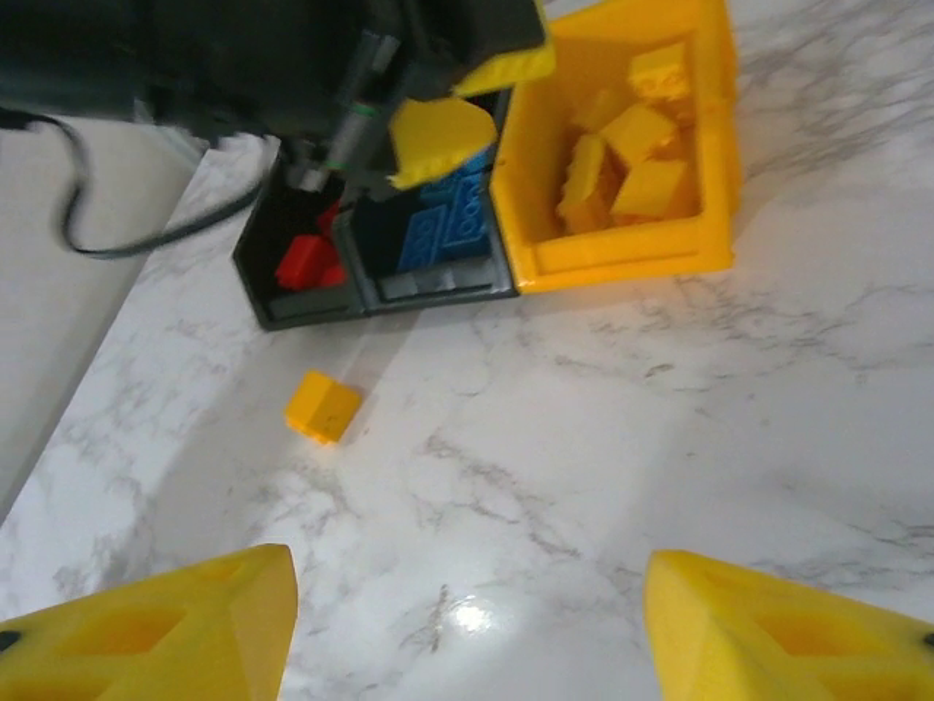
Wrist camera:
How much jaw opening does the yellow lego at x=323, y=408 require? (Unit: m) 0.042
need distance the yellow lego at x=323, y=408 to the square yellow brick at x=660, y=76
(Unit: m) 0.303
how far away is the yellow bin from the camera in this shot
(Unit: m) 0.368
